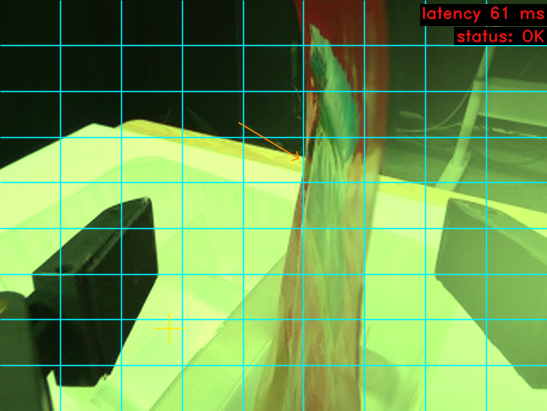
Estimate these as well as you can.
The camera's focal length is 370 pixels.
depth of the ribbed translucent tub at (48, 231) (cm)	24
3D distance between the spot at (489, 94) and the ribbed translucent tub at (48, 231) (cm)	166
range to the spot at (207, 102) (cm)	152
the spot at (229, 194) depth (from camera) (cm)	26
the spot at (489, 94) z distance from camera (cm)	148
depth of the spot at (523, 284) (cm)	7
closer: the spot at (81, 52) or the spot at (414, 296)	spot at (414, 296)
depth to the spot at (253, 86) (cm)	154
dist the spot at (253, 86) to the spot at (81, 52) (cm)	65
